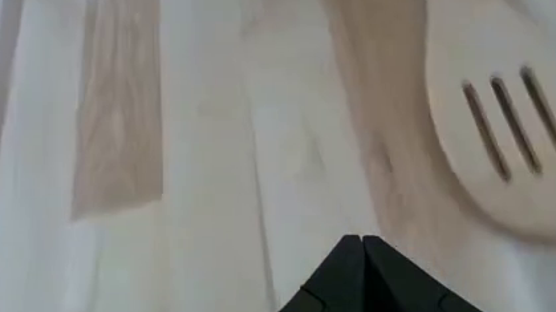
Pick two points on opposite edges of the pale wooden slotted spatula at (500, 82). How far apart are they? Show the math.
Physical size ~ 5.8 cm
Endpoints: (434, 120), (553, 53)
Size in the image = sqrt((553 - 434)**2 + (120 - 53)**2) = 137 px
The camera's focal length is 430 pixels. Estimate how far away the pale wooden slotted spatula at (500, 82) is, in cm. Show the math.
Distance from the camera = focal length * physical size / size in the image = 430 * 5.8 / 137 = 18.2 cm
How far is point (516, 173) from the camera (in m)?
0.161
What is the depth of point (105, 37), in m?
0.237
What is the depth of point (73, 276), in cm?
18.0
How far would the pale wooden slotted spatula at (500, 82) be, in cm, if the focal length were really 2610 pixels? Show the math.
Distance from the camera = focal length * physical size / size in the image = 2610 * 5.8 / 137 = 110.5 cm
